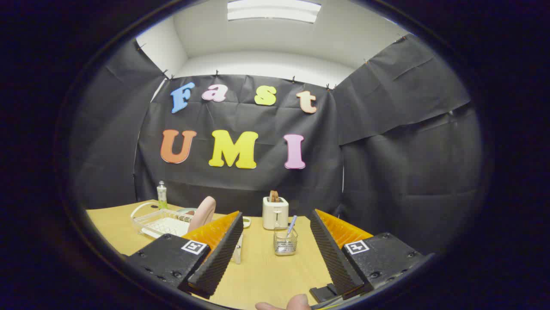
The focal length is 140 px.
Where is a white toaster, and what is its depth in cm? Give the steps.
Pixel: (275, 213)
Edge pixels: (262, 213), (288, 213)
Size in pixels = 288 - 262 = 26 px
Physical size ~ 12.2 cm
Distance from the camera = focal length * physical size / size in pixels = 140 * 12.2 / 26 = 65.7 cm
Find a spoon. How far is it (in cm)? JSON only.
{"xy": [292, 224], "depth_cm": 42.5}
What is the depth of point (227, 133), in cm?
100.1
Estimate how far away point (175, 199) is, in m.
0.782
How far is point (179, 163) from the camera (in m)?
0.854
